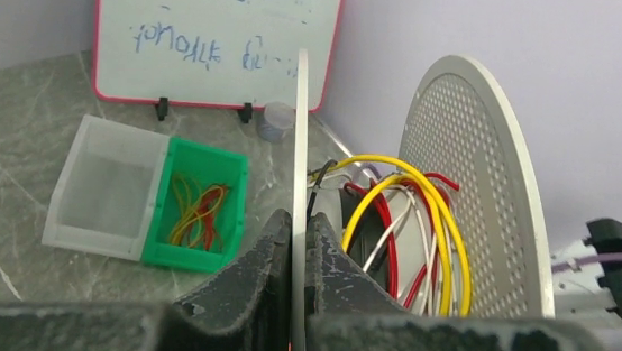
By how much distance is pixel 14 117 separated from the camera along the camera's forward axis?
0.72 metres

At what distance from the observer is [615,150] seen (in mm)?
704

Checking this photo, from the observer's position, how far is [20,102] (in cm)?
74.3

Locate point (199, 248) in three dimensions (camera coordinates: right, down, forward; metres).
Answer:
(-0.163, 0.106, 0.719)

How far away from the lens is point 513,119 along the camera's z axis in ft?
0.47

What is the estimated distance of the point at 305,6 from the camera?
86.8 centimetres

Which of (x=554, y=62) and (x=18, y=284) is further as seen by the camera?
(x=554, y=62)

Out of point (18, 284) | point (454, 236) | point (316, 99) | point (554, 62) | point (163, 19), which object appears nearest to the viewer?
point (454, 236)

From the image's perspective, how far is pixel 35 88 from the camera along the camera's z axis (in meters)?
0.77

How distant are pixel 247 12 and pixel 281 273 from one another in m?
0.80

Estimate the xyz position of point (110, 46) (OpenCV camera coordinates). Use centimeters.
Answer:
(-31.3, -20.2, 75.7)

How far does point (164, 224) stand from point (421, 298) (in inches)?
23.86

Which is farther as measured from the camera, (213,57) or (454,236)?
(213,57)

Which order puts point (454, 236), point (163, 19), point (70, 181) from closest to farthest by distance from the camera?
1. point (454, 236)
2. point (70, 181)
3. point (163, 19)

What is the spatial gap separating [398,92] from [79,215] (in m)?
0.58

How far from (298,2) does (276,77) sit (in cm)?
14.0

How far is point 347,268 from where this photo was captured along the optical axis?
0.10 metres

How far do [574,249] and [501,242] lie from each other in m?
0.43

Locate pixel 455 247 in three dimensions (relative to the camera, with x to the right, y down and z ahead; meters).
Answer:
(0.050, 0.025, 0.168)

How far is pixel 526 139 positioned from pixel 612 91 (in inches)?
5.87

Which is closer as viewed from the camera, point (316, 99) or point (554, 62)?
point (554, 62)

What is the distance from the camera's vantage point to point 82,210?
27.00 inches

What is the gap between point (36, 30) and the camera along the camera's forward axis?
2.493 feet
